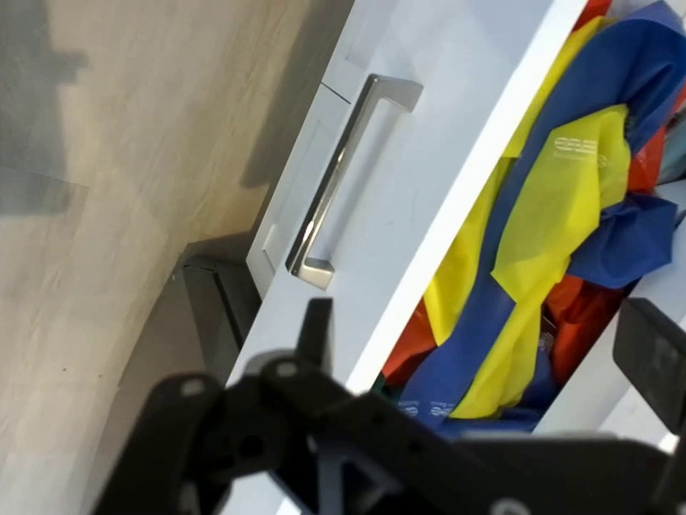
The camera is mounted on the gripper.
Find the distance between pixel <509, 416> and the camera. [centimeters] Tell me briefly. Roughly 42.2 centimeters from the viewpoint.
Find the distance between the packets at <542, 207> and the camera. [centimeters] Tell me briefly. Roughly 27.0 centimeters from the viewpoint.
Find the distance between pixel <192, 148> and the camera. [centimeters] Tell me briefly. Roughly 104.5 centimeters from the viewpoint.
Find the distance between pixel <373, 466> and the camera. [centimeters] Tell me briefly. Roughly 8.3 centimeters from the viewpoint.
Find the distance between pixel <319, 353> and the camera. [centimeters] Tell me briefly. Roughly 12.6 centimeters from the viewpoint.
